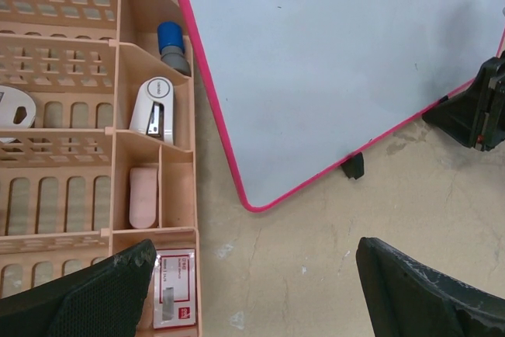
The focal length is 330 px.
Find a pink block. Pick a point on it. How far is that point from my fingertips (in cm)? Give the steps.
Where the fingertips would meet: at (262, 246), depth ≈ 14.8 cm
Pink block: at (143, 198), depth ≈ 29.0 cm
Ahead = object depth - fingertip depth = 29.0 - 14.8 = 14.2 cm
Right of the fingertips ≈ -11.1 cm
Down from the fingertips ≈ -1.7 cm
Total distance = √(ahead² + right² + down²) = √(14.2² + (-11.1)² + (-1.7)²) = 18.1 cm
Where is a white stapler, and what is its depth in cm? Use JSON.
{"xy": [154, 109], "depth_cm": 31.1}
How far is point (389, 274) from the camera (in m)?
0.119
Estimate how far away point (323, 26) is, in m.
0.257
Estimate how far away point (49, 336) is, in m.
0.077
